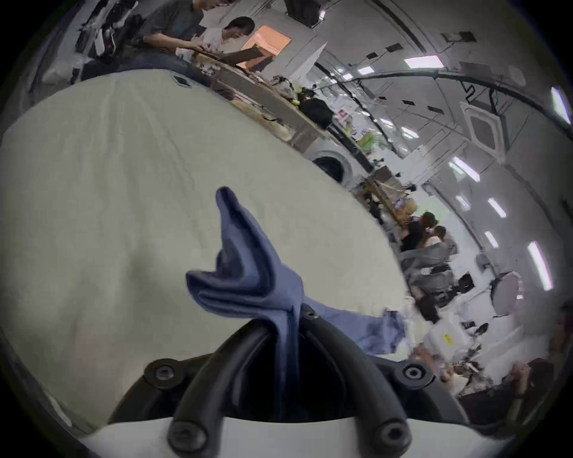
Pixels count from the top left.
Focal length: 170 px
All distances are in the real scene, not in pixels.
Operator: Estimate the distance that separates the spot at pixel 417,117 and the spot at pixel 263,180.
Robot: 8932 mm
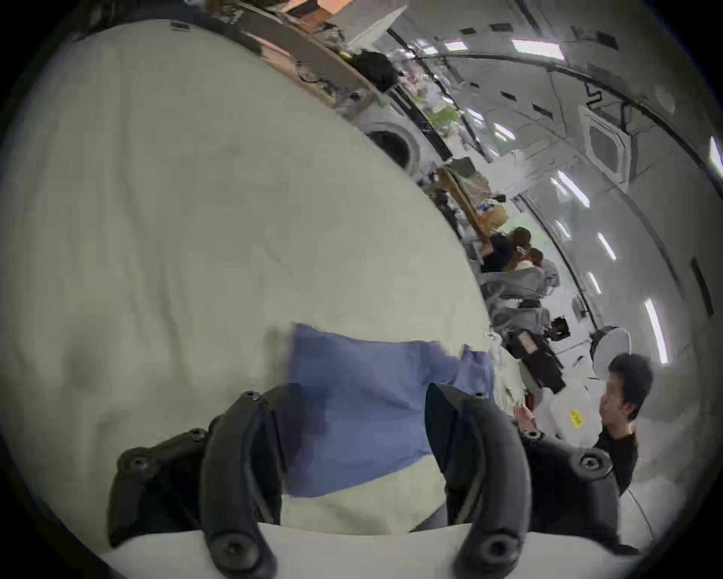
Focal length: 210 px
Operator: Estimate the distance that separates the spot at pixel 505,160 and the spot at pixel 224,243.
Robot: 7602 mm
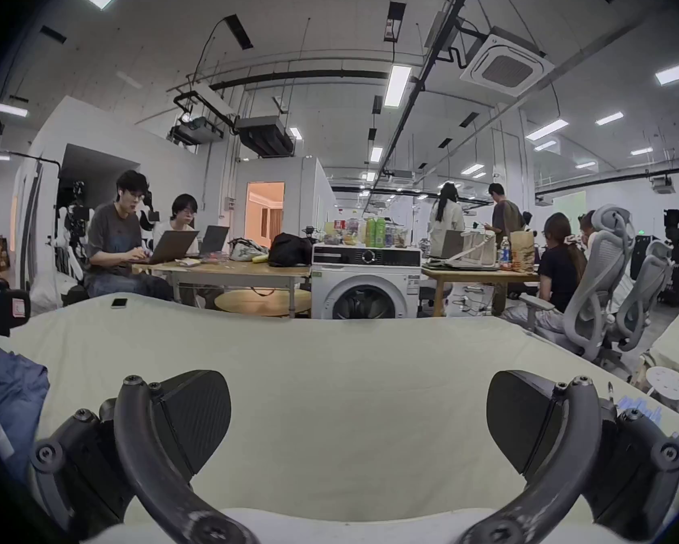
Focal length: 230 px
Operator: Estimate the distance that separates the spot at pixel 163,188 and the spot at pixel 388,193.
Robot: 6758 mm
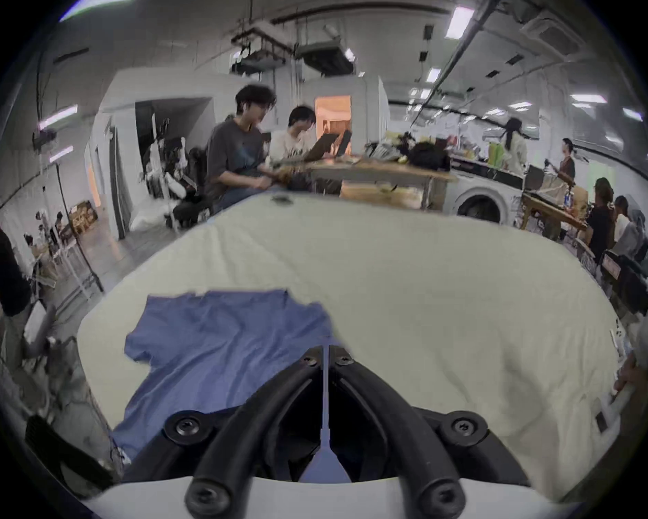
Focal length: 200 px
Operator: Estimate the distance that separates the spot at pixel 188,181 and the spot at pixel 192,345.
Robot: 2669 mm
